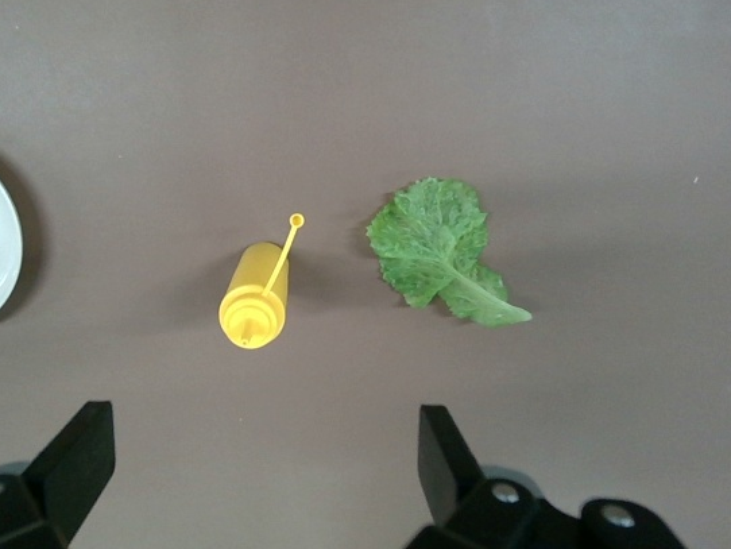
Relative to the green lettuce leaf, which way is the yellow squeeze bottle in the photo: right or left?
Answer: left
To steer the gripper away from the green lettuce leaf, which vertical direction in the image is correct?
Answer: down
